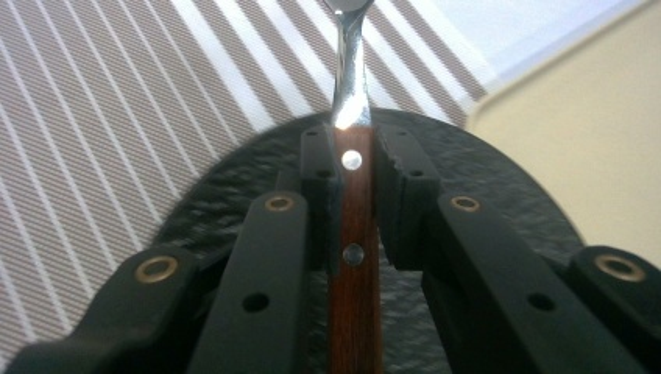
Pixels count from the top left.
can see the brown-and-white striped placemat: Yes.
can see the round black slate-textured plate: Yes.
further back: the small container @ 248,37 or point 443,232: Not in this picture.
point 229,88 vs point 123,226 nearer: Point 123,226.
